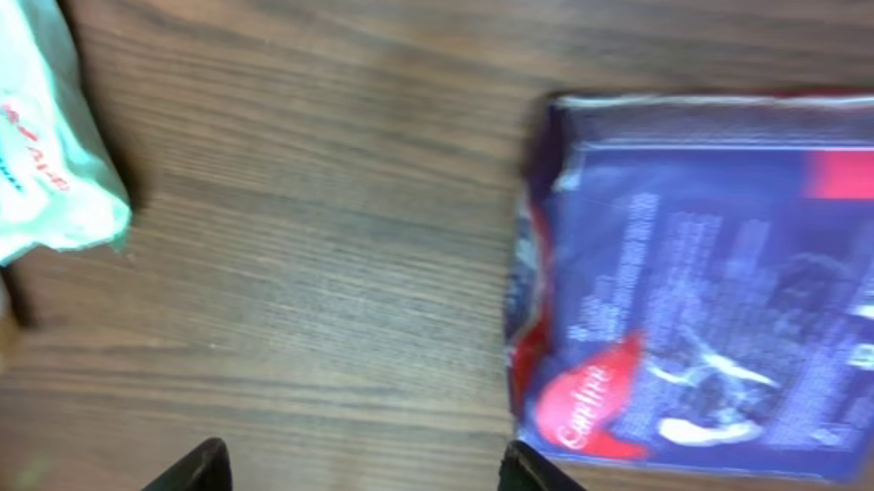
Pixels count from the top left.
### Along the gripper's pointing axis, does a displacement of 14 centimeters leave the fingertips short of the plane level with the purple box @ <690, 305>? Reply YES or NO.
NO

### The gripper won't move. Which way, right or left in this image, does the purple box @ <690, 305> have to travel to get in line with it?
left

